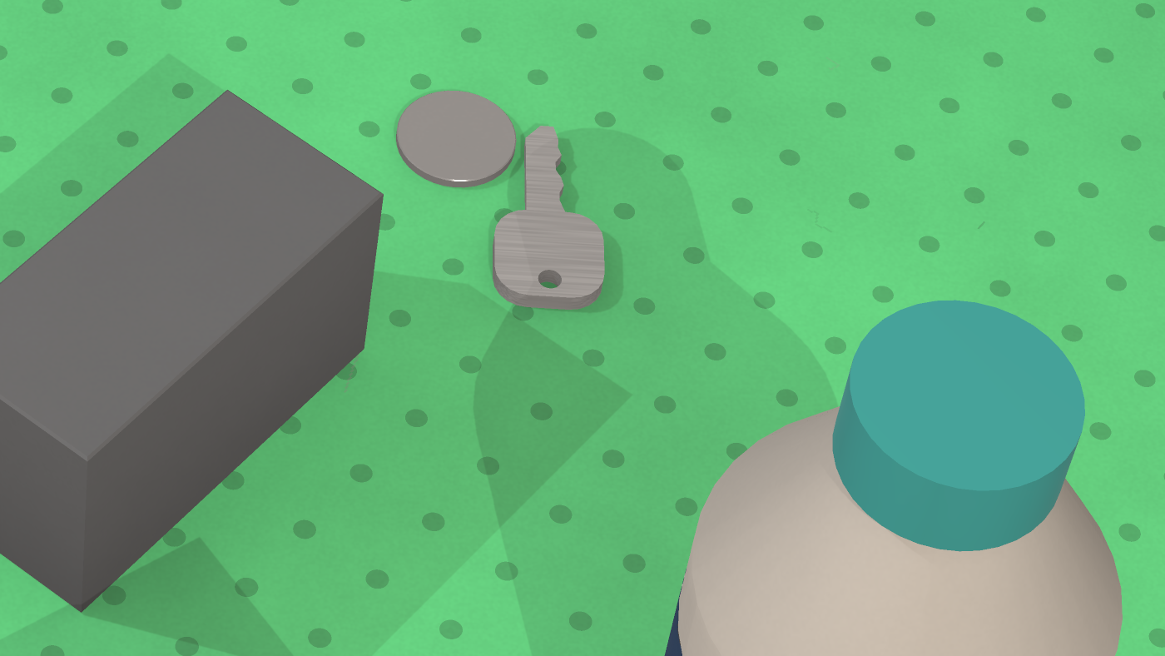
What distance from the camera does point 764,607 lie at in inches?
20.72

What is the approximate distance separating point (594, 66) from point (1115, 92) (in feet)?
0.310

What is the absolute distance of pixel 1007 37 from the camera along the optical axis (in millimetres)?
736

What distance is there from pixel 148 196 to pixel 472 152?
0.082 meters

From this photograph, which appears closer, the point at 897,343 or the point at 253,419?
the point at 897,343

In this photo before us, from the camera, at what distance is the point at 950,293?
2.286 feet

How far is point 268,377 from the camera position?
0.645 meters

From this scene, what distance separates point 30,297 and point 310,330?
5.0 centimetres

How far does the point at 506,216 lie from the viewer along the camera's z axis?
0.691 metres

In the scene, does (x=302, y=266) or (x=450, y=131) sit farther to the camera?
(x=450, y=131)

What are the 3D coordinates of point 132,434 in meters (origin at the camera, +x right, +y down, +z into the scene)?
(-0.068, 0.016, 0.612)

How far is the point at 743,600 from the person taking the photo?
0.529 metres

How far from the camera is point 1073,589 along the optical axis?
0.527 meters

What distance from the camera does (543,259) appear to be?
2.252 feet

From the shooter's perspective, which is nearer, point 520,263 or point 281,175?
point 281,175

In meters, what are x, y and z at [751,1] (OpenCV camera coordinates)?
(0.031, -0.059, 0.734)

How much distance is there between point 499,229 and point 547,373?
29 mm
